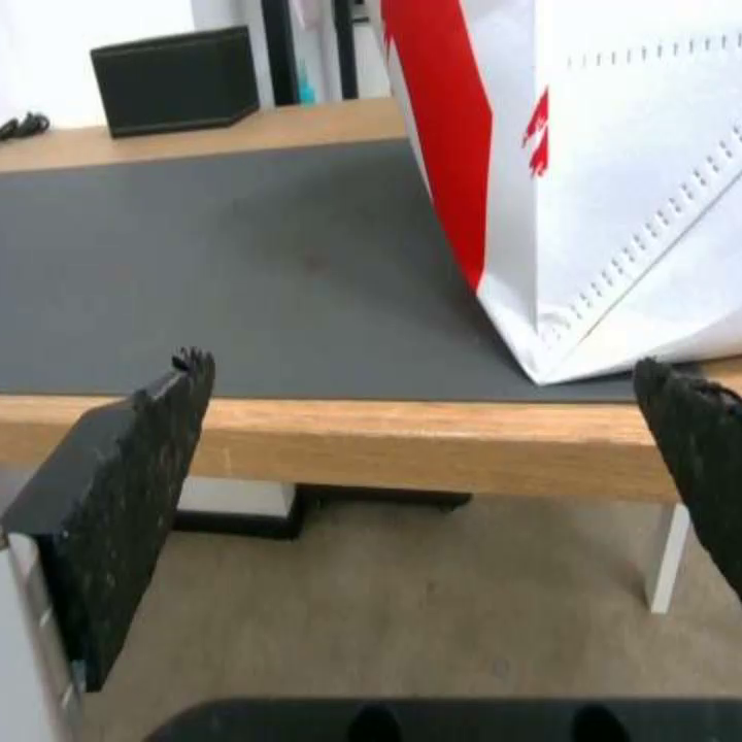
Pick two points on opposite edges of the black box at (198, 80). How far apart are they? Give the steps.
Real span ≈ 22.5 cm
Edges: (101, 95), (253, 73)
Span in pixels = √((253 − 101)² + (95 − 73)²) = 154 px
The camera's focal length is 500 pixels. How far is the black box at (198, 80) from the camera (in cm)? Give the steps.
Depth = focal length × real span ÷ span in pixels = 500 × 22.5 ÷ 154 = 73.1 cm
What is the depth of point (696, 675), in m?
0.92
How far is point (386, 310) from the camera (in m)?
0.29
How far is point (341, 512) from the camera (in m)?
1.29
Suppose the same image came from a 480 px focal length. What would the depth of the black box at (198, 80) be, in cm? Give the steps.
Depth = focal length × real span ÷ span in pixels = 480 × 22.5 ÷ 154 = 70.1 cm
